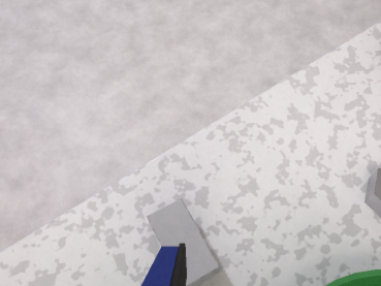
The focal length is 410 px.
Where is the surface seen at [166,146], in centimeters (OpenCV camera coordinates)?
(-5.9, 0.9, 107.1)

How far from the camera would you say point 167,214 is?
0.805 ft

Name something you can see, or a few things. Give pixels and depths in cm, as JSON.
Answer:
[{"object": "block", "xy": [185, 231], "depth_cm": 24.0}]

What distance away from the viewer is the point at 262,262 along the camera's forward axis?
0.815ft

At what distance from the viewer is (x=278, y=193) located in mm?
269

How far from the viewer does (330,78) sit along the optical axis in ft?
1.018

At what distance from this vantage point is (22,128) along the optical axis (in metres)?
1.107

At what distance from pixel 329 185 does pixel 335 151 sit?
27mm

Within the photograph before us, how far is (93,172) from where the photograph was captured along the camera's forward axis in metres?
1.044

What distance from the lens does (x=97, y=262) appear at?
25.3cm

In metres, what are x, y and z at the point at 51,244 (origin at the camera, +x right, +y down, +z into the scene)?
(-0.085, 0.063, 0.259)

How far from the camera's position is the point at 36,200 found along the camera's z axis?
1015mm
